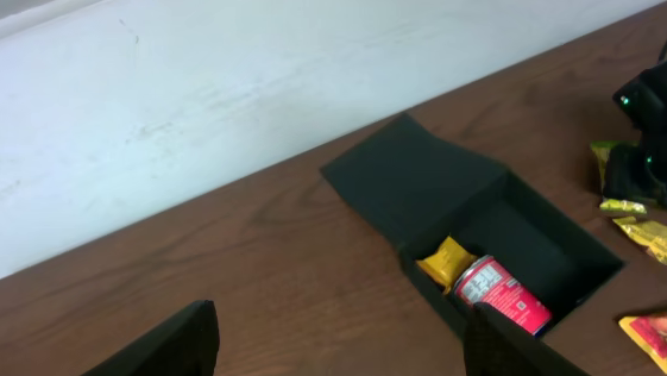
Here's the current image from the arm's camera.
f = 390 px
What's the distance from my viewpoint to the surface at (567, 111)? 666 mm
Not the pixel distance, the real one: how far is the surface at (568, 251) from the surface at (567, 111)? 277 mm
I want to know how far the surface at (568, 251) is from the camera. 524 mm
